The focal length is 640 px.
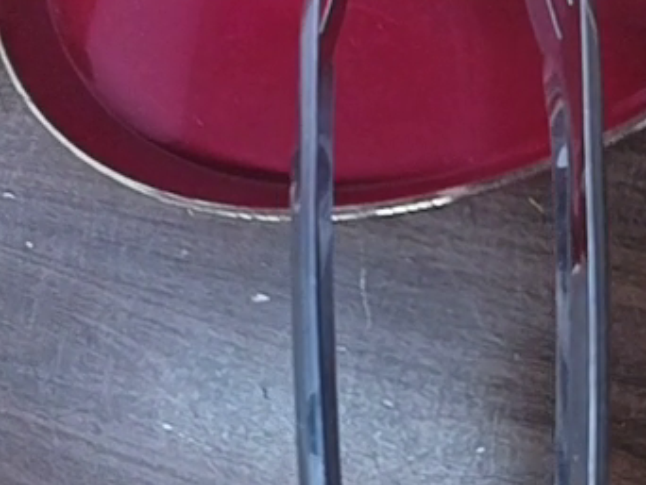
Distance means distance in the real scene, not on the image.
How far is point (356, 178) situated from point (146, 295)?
80mm

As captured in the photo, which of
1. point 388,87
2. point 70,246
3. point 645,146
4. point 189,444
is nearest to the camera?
point 645,146

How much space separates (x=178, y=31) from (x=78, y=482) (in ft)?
0.528

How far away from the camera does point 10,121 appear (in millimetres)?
236

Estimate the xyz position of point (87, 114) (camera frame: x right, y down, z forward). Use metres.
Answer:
(-0.078, -0.042, 0.200)

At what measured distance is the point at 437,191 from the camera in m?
0.138

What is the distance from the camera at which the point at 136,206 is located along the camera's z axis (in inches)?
8.10

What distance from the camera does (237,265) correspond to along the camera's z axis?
18.9cm

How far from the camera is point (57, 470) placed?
220 millimetres

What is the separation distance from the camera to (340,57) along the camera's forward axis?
6.90 inches

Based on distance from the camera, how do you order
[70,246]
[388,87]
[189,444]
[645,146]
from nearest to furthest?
1. [645,146]
2. [388,87]
3. [189,444]
4. [70,246]

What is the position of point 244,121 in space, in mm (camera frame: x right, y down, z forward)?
(-23, -35, 187)

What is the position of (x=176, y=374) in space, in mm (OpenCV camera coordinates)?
(-47, 41, 197)

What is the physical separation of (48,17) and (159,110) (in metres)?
0.072

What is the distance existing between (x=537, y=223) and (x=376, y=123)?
50 millimetres

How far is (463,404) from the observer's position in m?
0.161

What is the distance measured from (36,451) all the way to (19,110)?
0.429 ft

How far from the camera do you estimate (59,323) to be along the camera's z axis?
219 mm

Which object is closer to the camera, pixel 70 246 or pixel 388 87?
pixel 388 87

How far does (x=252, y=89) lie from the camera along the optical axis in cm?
18.6

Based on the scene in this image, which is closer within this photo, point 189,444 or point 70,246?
point 189,444

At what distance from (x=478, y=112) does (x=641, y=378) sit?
80 millimetres

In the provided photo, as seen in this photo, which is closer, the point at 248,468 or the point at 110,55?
the point at 248,468
